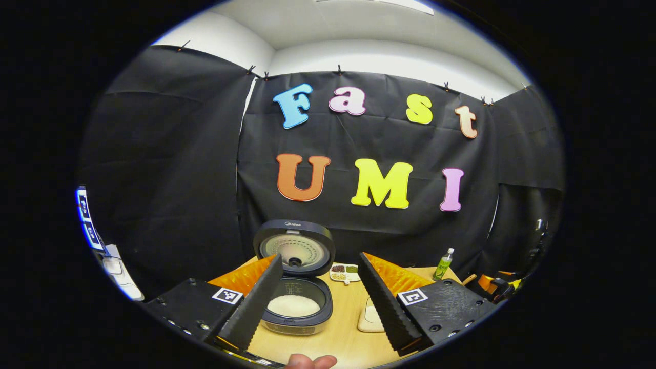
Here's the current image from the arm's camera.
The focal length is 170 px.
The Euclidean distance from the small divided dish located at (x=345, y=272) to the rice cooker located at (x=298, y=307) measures 35 cm.
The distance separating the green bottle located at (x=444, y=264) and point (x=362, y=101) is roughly 105 cm.
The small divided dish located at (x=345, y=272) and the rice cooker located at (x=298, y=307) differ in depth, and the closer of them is the rice cooker.
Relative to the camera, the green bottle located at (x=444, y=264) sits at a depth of 51 cm.
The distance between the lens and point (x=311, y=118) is 88 cm.
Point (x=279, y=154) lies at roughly 92 cm from the camera.
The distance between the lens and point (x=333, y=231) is 88 cm.
